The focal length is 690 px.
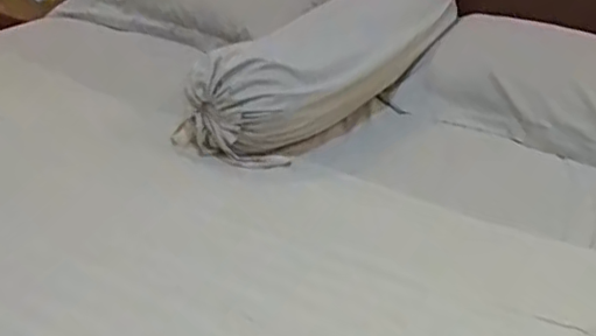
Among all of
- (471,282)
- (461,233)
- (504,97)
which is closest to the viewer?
(471,282)

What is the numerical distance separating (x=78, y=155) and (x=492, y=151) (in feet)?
3.00

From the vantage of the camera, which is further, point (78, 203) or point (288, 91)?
point (78, 203)

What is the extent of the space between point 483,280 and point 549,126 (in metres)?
0.50

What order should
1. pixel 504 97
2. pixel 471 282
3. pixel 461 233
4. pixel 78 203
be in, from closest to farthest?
pixel 471 282 → pixel 461 233 → pixel 504 97 → pixel 78 203

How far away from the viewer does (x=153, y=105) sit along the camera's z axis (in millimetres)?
1681

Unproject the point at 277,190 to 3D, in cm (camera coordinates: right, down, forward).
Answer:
(-3.4, 3.7, 114.0)

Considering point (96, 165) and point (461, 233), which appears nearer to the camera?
point (461, 233)

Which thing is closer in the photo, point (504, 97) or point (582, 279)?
point (582, 279)

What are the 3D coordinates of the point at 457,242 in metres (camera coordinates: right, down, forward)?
(0.260, 0.120, 1.115)

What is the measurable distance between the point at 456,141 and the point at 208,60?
20.05 inches

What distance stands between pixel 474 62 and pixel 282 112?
1.639 feet

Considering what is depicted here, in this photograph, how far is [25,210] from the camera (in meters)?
1.50

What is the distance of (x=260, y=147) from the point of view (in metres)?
1.21

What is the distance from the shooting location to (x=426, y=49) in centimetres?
162.6

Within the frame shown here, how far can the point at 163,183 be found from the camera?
1.10m

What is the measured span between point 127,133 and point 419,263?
34.38 inches

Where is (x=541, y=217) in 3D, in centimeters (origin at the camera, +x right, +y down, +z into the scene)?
(42.1, 8.6, 117.7)

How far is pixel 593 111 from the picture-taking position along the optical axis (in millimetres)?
1377

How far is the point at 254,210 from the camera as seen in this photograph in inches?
42.09

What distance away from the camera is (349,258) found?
1.04m

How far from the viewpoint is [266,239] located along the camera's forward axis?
3.340ft

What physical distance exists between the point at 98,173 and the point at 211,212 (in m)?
0.68
